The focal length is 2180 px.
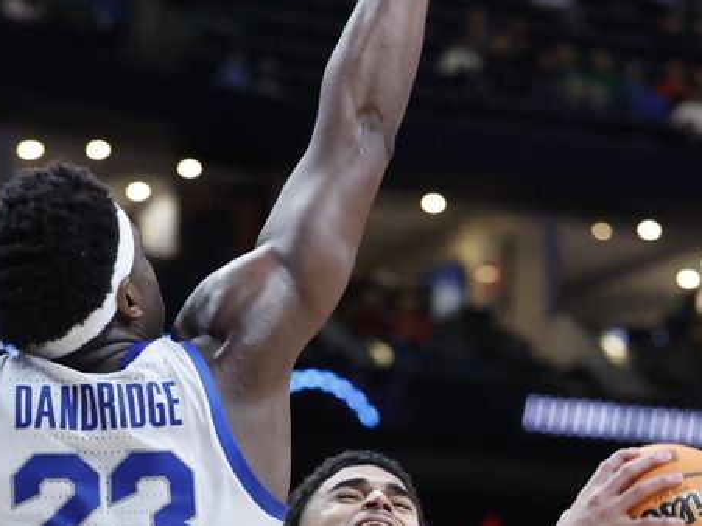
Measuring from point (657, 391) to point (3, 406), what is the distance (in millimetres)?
20747

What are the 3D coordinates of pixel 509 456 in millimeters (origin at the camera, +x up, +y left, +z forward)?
(-2167, -1773, 24482)

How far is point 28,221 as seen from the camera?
3.38m

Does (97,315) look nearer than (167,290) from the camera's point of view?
Yes

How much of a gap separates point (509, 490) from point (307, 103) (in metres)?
5.83

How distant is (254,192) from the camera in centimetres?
2541

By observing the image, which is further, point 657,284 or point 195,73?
point 657,284

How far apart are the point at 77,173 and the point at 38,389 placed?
36 centimetres

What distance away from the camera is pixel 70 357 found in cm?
346

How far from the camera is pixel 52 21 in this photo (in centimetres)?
2224

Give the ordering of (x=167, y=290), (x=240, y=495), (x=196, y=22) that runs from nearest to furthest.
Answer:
(x=240, y=495)
(x=167, y=290)
(x=196, y=22)

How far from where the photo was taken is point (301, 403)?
862 inches

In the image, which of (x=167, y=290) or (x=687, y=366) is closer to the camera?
(x=167, y=290)

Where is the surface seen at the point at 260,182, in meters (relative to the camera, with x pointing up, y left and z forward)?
(0.93, 1.05, 25.38)

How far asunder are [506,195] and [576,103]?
6.47 ft

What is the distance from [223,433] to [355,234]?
430 millimetres

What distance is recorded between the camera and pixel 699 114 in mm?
25343

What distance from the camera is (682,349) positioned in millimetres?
24669

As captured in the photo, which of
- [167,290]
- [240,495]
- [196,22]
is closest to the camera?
[240,495]

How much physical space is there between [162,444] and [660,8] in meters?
25.2

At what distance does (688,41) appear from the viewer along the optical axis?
2751 centimetres

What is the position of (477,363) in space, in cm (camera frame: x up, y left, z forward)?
(-106, -133, 2302)

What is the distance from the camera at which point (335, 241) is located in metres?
3.58
